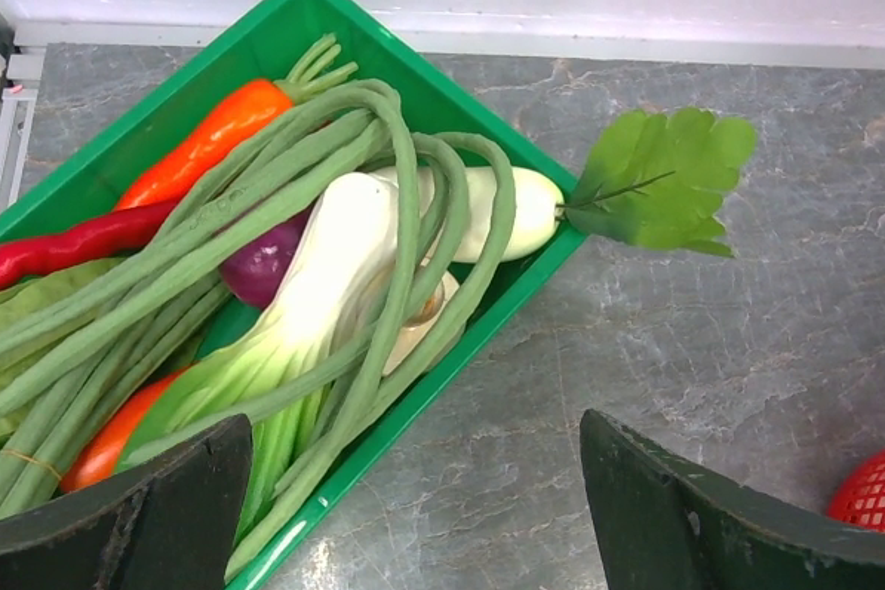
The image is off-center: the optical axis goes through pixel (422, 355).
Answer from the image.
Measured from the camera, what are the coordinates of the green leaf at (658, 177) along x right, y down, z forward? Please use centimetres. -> (11.5, -8.7, 28.2)
